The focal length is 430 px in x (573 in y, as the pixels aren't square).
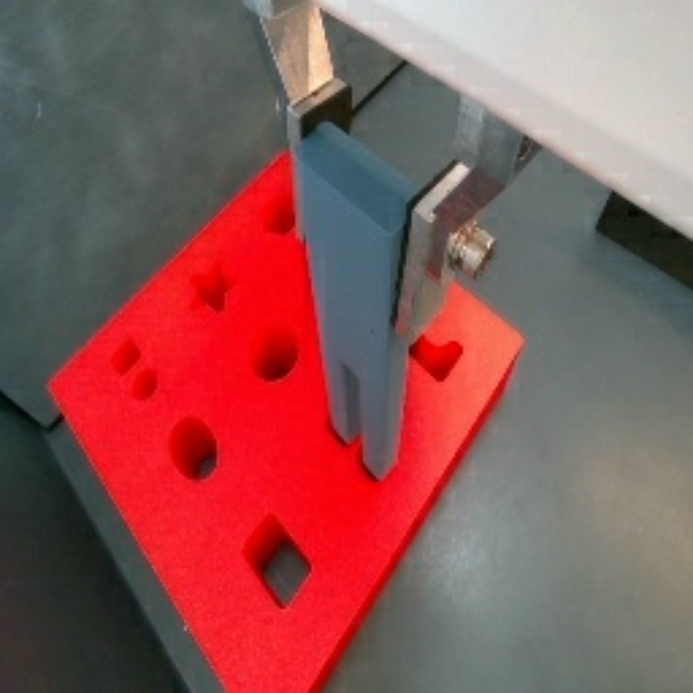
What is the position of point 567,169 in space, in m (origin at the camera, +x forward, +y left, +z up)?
(0.398, -0.216, 0.128)

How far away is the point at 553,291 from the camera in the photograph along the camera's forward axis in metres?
0.34

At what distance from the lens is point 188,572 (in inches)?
9.07

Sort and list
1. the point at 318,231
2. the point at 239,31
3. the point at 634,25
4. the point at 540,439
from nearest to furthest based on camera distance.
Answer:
the point at 634,25
the point at 318,231
the point at 540,439
the point at 239,31

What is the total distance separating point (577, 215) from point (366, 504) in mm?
285

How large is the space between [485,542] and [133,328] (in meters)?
0.26

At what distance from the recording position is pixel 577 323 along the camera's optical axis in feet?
1.08

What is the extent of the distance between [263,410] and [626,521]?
0.24 m

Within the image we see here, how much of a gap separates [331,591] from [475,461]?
126 millimetres

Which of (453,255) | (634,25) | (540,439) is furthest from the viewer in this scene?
(540,439)

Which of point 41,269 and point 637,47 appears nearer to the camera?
point 637,47

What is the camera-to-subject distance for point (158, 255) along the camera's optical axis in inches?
14.22

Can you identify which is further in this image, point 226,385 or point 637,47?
point 226,385

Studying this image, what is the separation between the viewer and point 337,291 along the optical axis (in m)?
0.15

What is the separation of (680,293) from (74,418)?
45.4cm

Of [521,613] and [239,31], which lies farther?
[239,31]

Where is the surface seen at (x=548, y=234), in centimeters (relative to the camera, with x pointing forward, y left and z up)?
(36.8, -18.3, 7.6)

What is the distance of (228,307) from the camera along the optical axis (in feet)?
0.98

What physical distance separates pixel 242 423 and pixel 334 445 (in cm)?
5.9

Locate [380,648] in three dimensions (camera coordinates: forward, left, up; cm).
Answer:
(25.2, -2.5, -13.4)

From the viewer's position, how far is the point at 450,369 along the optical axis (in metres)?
0.29

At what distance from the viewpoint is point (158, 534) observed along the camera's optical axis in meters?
0.24

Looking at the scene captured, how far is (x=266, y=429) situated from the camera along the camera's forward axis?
0.857 feet
